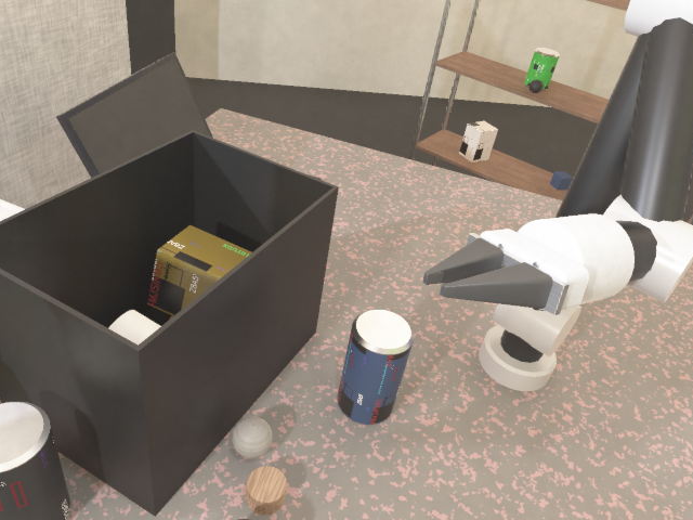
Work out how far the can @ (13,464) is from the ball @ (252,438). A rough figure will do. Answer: 0.21 meters
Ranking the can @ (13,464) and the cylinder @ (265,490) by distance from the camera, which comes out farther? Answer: the cylinder
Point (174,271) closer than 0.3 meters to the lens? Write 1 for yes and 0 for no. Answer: 0
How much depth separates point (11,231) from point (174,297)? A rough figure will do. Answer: 0.13 meters
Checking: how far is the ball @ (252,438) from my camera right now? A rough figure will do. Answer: 0.57 meters
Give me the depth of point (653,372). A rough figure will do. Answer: 0.79 meters
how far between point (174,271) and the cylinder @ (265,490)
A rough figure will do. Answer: 0.24 meters
